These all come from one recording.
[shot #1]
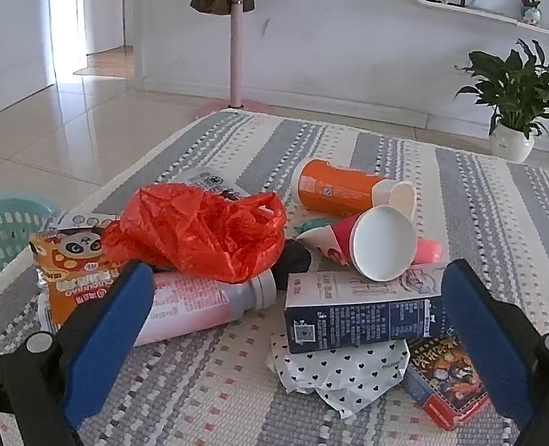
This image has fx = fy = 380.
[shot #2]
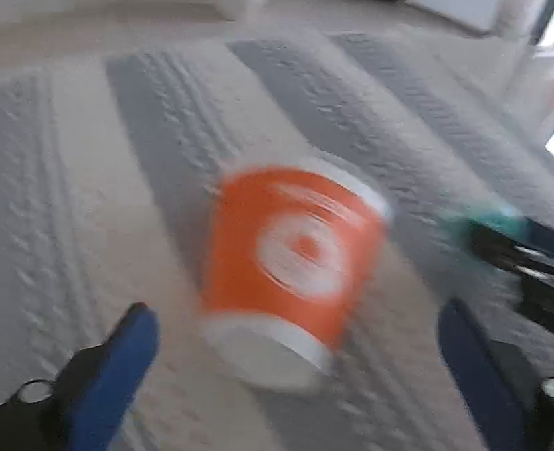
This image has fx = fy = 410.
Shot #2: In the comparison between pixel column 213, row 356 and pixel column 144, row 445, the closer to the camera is pixel column 144, row 445.
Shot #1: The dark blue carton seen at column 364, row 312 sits 0.22 m from the camera.
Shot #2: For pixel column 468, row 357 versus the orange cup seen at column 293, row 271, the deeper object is the orange cup seen at column 293, row 271.
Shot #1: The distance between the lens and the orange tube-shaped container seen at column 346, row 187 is 0.34 m.
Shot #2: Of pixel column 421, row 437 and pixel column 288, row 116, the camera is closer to pixel column 421, row 437.
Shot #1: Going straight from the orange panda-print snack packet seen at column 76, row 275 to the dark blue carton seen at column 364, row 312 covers 0.19 m.
